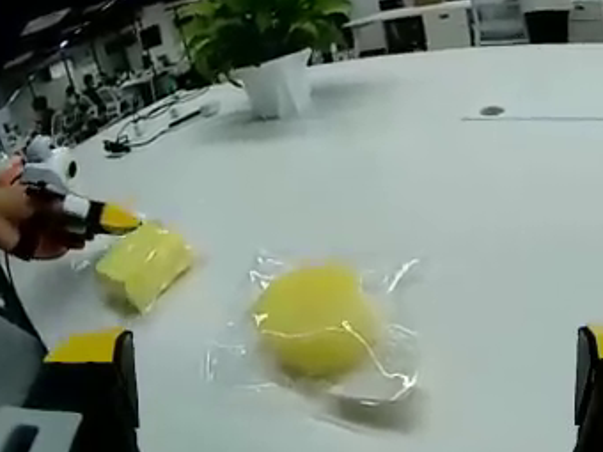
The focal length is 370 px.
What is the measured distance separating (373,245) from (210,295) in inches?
6.36

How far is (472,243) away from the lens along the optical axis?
11.58 inches

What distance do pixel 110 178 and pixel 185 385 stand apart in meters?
0.731

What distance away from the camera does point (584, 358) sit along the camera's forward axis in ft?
0.265

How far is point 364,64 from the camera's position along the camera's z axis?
111.6 centimetres

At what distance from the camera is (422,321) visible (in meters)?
0.247

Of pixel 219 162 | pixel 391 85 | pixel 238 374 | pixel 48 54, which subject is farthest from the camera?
pixel 48 54

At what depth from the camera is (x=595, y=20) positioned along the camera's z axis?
180.5cm

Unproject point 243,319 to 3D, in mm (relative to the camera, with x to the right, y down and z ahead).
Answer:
(-50, 80, 308)

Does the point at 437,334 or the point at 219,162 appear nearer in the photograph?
the point at 437,334

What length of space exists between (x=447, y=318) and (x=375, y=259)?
3.73 inches

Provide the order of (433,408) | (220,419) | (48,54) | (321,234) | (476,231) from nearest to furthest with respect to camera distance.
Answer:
(433,408)
(220,419)
(476,231)
(321,234)
(48,54)

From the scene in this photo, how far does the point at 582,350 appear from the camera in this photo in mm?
85

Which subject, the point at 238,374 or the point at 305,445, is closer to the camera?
the point at 305,445

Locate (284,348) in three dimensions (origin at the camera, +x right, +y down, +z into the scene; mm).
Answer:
(-12, 78, 229)

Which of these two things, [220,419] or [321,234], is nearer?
[220,419]

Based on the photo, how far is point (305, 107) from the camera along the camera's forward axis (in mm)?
804

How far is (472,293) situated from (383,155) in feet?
0.941

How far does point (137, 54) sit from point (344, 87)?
19.353ft

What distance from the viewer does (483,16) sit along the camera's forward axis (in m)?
2.520

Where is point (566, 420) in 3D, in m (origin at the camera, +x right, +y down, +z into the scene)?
(0.135, 0.114, 0.145)

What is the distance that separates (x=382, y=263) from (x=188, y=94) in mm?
1578

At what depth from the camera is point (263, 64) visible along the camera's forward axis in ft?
2.284
